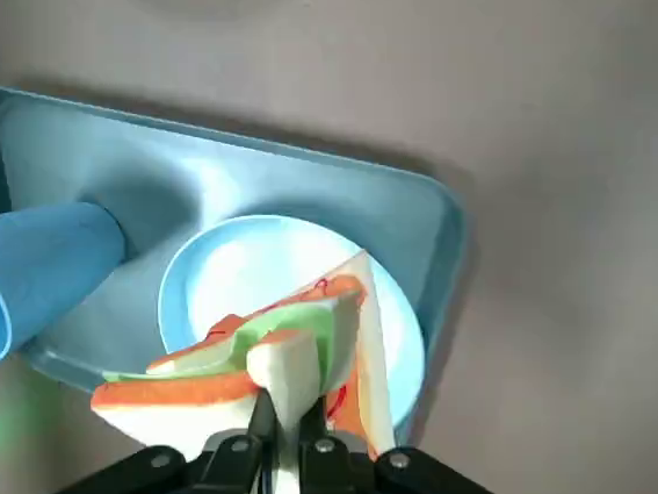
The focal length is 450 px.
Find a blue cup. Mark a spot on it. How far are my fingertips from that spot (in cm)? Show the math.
Where the fingertips would meet: at (294, 408), depth ≈ 15.6 cm
Blue cup: at (52, 260), depth ≈ 26.0 cm
Forward = object depth - fingertip depth = 26.0 - 15.6 = 10.4 cm
Right of the fingertips ≈ -14.7 cm
Down from the fingertips ≈ -4.9 cm
Distance = √(forward² + right² + down²) = √(10.4² + (-14.7)² + (-4.9)²) = 18.7 cm
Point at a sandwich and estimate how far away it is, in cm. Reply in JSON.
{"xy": [183, 389], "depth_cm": 15.1}
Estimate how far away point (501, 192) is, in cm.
24.9
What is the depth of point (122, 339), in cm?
37.4
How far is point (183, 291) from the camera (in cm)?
30.9
